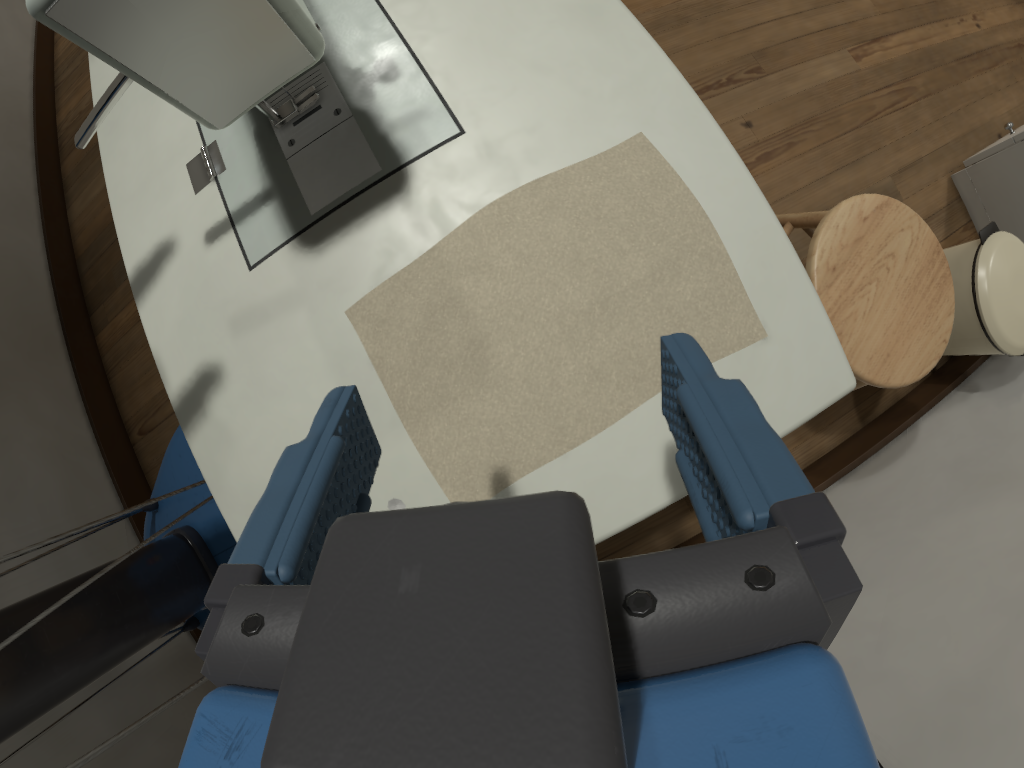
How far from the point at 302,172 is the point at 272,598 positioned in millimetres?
337

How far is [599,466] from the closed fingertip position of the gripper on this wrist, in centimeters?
17.4

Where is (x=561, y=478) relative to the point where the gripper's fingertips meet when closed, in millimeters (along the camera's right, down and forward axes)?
(32, 56, 160)

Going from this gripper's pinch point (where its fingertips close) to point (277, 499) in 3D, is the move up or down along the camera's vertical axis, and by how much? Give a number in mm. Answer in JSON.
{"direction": "down", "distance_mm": 24}

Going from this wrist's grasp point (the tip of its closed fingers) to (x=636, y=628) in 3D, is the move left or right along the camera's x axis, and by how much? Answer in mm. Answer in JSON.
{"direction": "right", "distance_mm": 17}

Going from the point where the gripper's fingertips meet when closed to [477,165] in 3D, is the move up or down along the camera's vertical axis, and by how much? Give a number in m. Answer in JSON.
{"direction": "up", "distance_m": 0.150}

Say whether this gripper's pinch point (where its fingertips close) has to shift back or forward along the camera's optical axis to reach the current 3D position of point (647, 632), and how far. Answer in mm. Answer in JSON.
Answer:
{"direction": "back", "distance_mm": 99}

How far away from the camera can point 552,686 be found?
36mm

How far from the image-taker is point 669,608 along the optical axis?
62 mm

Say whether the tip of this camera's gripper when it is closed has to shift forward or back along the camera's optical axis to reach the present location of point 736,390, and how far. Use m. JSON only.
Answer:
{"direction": "back", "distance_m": 0.043}

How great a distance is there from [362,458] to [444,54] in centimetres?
31.3

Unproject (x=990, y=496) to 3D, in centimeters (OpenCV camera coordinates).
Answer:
(74.7, 17.6, 52.1)

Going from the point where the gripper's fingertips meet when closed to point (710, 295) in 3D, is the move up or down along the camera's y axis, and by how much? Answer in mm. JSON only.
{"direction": "up", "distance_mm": 61}

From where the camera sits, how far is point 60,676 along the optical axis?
0.422 m

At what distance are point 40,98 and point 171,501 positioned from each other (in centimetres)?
176.3

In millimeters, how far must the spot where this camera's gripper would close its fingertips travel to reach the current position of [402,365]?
181

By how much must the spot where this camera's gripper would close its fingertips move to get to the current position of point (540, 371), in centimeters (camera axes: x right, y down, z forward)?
(1.8, -1.2, 15.8)

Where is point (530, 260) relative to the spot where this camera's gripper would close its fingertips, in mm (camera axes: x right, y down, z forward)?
(12, -83, 156)

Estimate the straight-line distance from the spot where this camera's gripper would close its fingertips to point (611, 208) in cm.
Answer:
20.2

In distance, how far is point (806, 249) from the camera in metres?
1.014
